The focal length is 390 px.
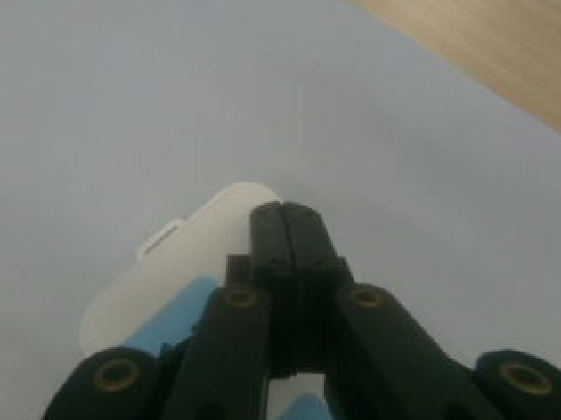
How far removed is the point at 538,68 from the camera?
208 mm

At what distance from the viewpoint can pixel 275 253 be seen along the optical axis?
0.280 feet

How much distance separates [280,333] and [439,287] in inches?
3.55

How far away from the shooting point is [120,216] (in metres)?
0.141

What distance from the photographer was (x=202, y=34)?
163mm

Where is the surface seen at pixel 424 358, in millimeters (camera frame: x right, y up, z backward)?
(21, -22, -58)

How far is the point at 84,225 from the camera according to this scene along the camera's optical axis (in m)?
0.138

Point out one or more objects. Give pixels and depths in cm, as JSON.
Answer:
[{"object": "power strip", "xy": [177, 264], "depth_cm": 11.0}]

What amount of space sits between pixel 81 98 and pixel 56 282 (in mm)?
73

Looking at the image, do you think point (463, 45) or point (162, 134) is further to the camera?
point (463, 45)

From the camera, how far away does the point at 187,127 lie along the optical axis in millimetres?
152

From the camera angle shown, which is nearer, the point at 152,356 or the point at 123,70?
the point at 152,356

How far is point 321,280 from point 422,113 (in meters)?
0.114

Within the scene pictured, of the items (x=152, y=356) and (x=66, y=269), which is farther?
(x=66, y=269)

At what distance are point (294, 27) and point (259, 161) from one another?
64mm

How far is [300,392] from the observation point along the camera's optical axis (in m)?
0.084

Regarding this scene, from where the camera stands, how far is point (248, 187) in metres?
0.114

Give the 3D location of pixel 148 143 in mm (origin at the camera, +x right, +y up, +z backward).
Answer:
(-52, 26, -149)
